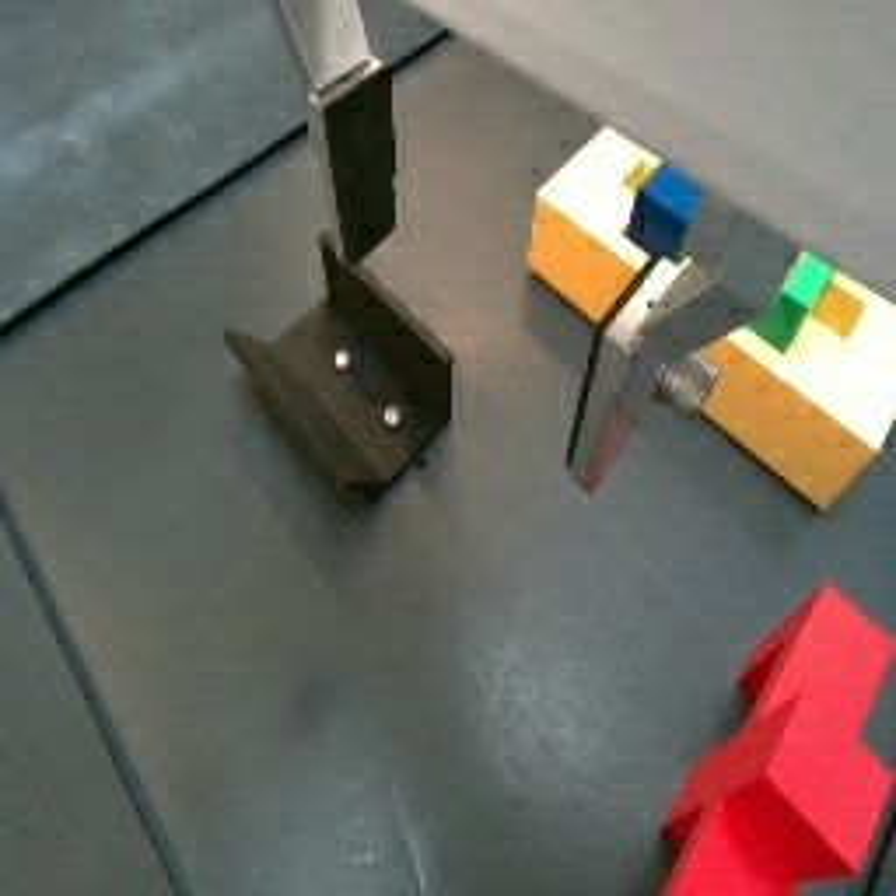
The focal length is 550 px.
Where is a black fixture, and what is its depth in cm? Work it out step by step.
Location: (344, 379)
Edges: (298, 321), (422, 450)
Size in pixels = √((422 - 298)² + (450 - 321)²) = 179 px
Physical size ≈ 11.9 cm
Depth = focal length × physical size / size in pixels = 550 × 11.9 / 179 = 36.6 cm
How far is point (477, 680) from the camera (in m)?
0.290
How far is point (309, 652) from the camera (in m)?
0.296
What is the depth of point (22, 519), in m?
0.330
